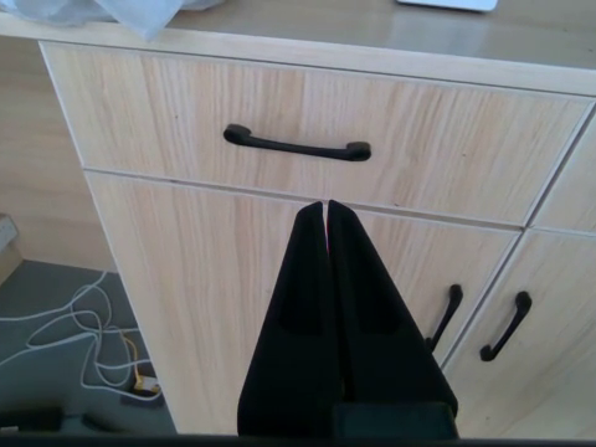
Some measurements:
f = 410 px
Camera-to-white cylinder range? no white cylinder in view
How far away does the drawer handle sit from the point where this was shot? 32.9 cm
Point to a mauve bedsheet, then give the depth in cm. not in the image
